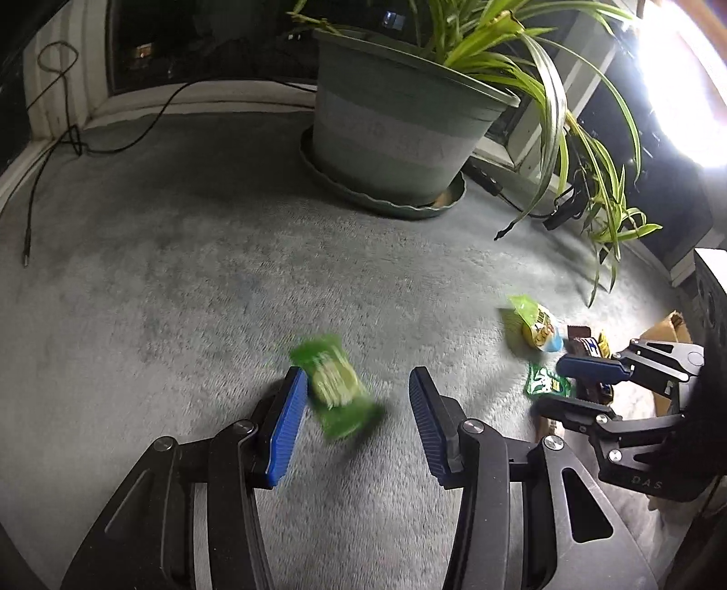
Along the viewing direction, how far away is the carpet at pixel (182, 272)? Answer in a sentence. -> The distance between the lens and the carpet at pixel (182, 272) is 13.8 centimeters.
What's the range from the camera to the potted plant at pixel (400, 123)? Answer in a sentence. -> The depth at the potted plant at pixel (400, 123) is 13.9 centimeters.
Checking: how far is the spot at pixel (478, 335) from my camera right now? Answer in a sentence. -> Along the camera's viewing axis, the spot at pixel (478, 335) is 16.5 centimeters out.
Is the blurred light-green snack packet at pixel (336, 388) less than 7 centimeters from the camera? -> Nope.
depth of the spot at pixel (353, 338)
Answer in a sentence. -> From where the picture was taken, the spot at pixel (353, 338) is about 14.4 centimeters away.
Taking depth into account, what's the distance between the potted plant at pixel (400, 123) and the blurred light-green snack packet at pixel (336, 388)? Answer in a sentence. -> The actual distance between the potted plant at pixel (400, 123) and the blurred light-green snack packet at pixel (336, 388) is close to 15.0 centimeters.
